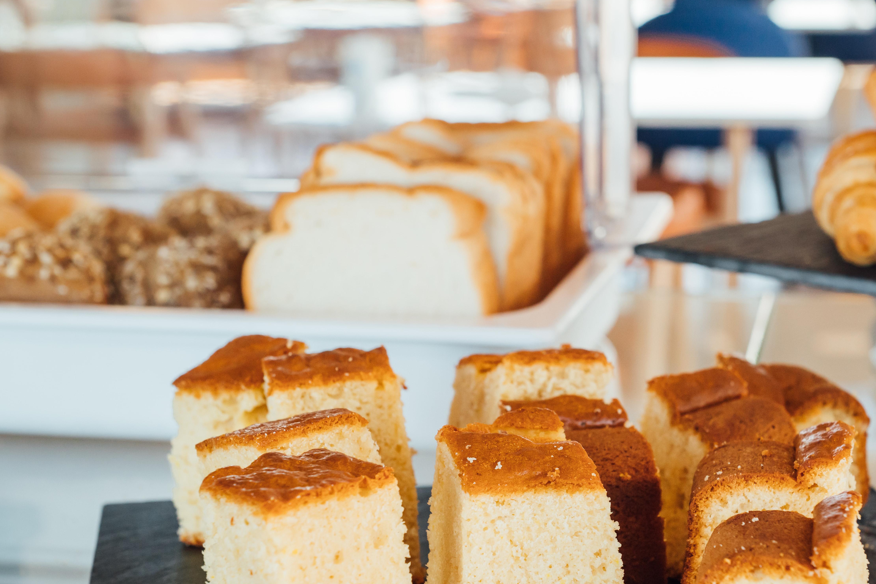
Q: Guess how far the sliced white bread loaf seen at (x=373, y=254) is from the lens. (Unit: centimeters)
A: 69.8 centimeters.
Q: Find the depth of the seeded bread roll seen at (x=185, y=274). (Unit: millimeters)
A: 699 millimeters.
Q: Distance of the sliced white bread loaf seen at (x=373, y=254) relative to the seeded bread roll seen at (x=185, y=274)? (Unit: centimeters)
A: 8.8 centimeters.
